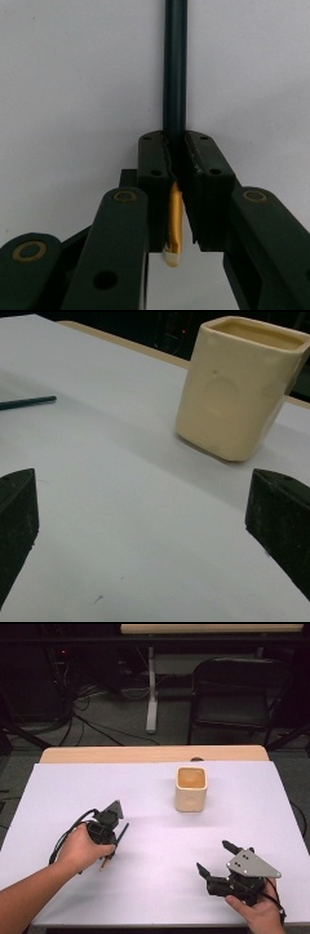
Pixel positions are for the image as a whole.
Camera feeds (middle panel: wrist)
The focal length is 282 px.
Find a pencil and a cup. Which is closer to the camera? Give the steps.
Pencil: pixel (13, 403), depth ≈ 31.0 cm
Cup: pixel (238, 384), depth ≈ 22.5 cm
Compare the depths: 22.5 < 31.0
Closer to the camera: cup
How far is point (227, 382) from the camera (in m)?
0.229
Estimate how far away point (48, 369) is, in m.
0.399
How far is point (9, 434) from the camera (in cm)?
27.2
